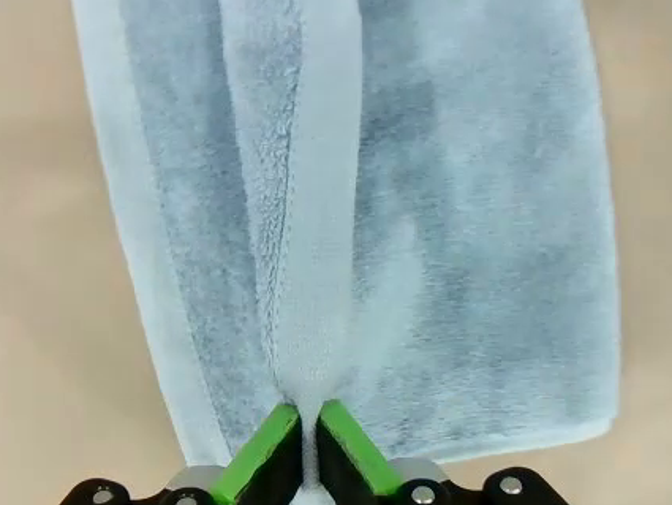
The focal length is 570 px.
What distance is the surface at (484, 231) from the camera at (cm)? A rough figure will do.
Somewhere near 19 centimeters.
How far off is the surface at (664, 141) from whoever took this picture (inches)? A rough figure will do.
The camera is 8 inches from the surface at (664, 141).
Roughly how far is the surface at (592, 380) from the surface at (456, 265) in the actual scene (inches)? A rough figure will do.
Roughly 3 inches in a straight line.
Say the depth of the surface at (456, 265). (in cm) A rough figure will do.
I'd estimate 19 centimeters.
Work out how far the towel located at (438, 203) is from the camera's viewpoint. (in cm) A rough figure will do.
Close to 19 centimeters.
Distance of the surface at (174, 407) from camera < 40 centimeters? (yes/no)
Yes
